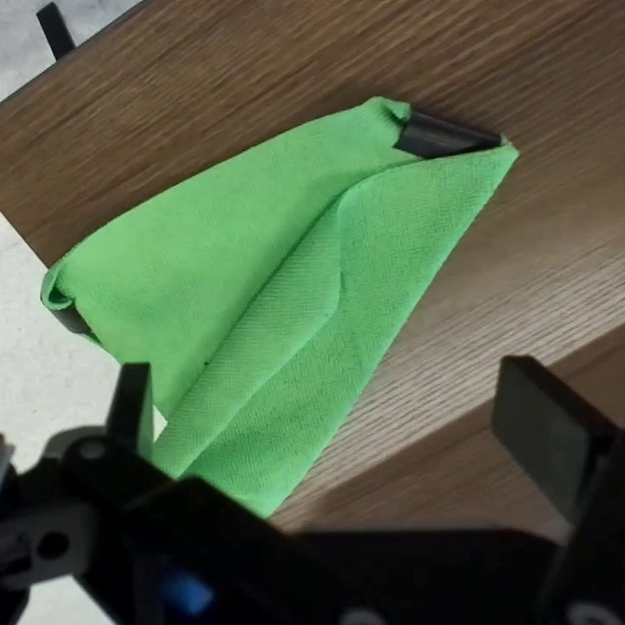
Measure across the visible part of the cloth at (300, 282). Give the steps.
Actual size ≈ 14.2 cm
Endpoints: (162, 192), (390, 342)
Size in pixels = √((390 - 162)² + (342 - 192)²) = 273 px
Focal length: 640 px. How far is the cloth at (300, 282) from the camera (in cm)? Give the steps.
Depth = focal length · actual size / size in pixels = 640 · 14.2 / 273 = 33.3 cm
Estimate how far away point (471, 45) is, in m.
0.295
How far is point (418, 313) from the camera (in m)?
0.354
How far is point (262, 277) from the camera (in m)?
0.329
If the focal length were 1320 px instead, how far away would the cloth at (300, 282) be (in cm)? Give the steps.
Depth = focal length · actual size / size in pixels = 1320 · 14.2 / 273 = 68.7 cm
